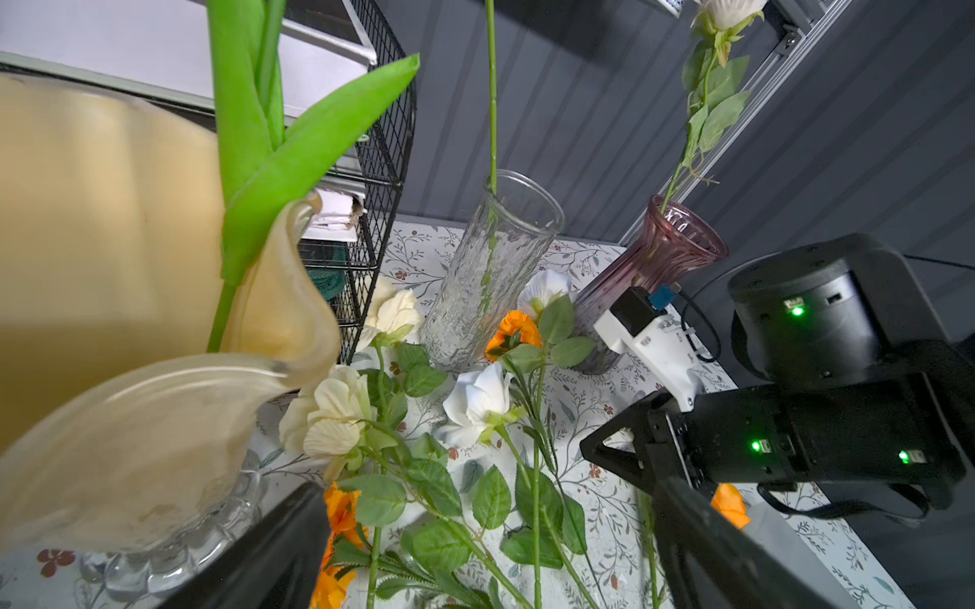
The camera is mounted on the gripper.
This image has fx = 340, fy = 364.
<question>how far forward must the claw go to be level with the stem at (228, 293)
[centimeters]</question>
<answer>About 6.8 centimeters.</answer>
<question>For the fingers to point straight at the stem at (228, 293), how much horizontal and vertical travel is needed (centimeters)?</question>
<answer>Move 10.9 centimeters left and 2.7 centimeters up.</answer>
<question>Is the yellow vase left or right of the gripper, and by how much (centimeters)?</question>
<answer>Estimate: 7.9 centimeters left.</answer>
<question>To get my fingers lined up with the orange bloom at (516, 322), which way and how far do I move sideways (centimeters)?</question>
<answer>Just about 3.3 centimeters right.</answer>
<question>From the end effector's own viewpoint, up or down to point at the yellow vase?</question>
<answer>Should be up.</answer>
<question>Along the gripper's axis, how far is the orange bloom at (516, 322) ahead of the jaws (centimeters)?</question>
<answer>Estimated 27.2 centimeters.</answer>
